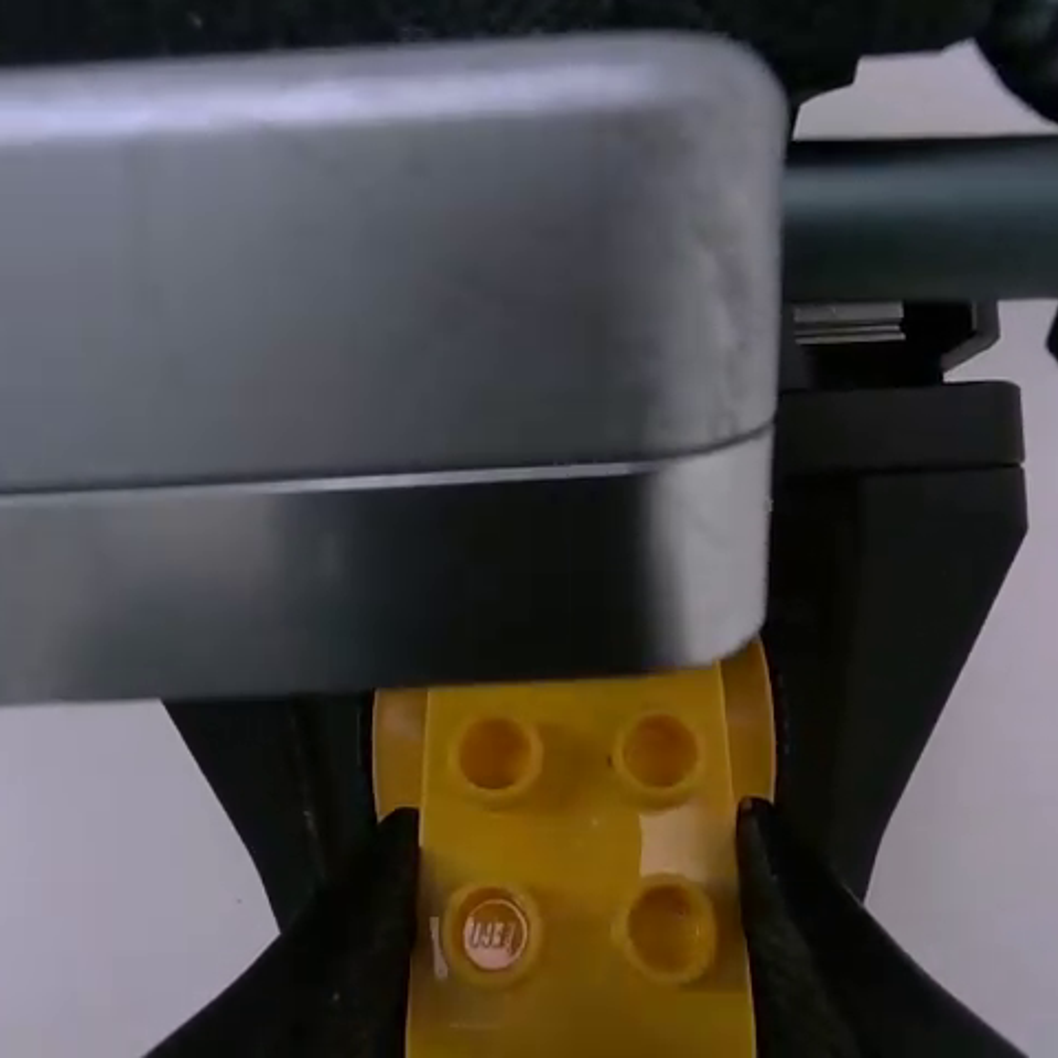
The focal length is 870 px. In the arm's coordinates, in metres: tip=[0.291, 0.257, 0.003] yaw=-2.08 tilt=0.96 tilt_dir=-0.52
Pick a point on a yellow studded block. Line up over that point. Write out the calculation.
Yellow studded block: at (585, 858)
Going straight down, the gripper lands at: (579, 856)
Error right in the picture: about 0.001 m
Error up in the picture: about -0.002 m
Picture right, in the arm's axes = (cos(yaw), sin(yaw)) = (cos(-2.08), sin(-2.08)) = (-0.487, -0.873)
Picture up, in the arm's axes = (-sin(yaw), cos(yaw)) = (0.873, -0.487)
Move = error right * picture right + error up * picture up = 0.001 * (-0.487, -0.873) + (-0.002) * (0.873, -0.487) = (-0.002, 0.000) m
Target = tip + move = (0.291, 0.257) + (-0.002, 0.000) = (0.289, 0.257) m
Length of the move = sqrt((-0.002)^2 + 0.000^2) = 0.002 m
Lined up to begin with (within 0.02 m)? 0.002 < 0.02, so yes
